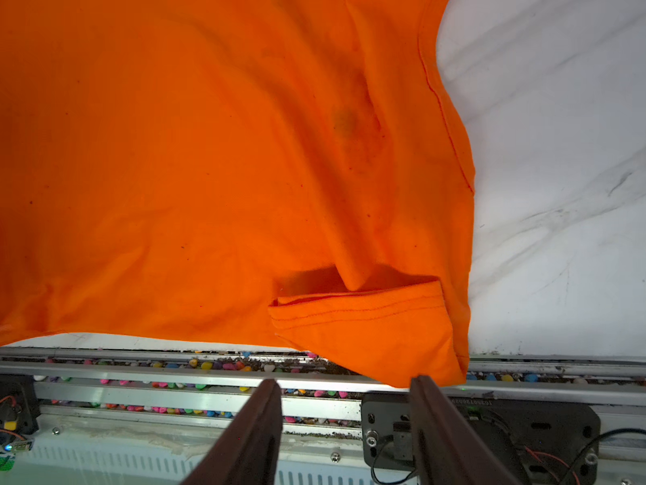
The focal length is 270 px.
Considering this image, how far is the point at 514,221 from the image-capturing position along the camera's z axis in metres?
0.207

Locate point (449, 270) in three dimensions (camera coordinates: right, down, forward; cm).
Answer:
(9.9, 2.0, 20.4)

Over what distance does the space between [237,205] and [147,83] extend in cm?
12.7

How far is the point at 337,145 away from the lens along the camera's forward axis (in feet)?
0.734

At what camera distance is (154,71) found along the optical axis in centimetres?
24.8

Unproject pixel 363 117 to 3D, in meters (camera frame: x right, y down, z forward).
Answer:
(0.034, -0.093, 0.215)

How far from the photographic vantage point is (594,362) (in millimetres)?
224

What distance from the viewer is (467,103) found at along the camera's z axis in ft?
0.657

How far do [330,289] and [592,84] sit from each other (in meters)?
0.246

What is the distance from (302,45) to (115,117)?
0.609ft

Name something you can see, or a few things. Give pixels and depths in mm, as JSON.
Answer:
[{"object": "black mount", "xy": [470, 402], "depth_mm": 242}]

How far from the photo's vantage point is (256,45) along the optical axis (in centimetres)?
22.4

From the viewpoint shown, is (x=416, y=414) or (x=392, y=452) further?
(x=392, y=452)

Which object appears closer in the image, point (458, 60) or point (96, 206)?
point (458, 60)

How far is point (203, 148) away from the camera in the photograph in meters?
0.252

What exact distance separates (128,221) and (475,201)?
0.324 meters

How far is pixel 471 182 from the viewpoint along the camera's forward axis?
0.200m

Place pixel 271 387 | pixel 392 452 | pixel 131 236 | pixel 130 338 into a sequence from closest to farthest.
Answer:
pixel 271 387 → pixel 392 452 → pixel 131 236 → pixel 130 338
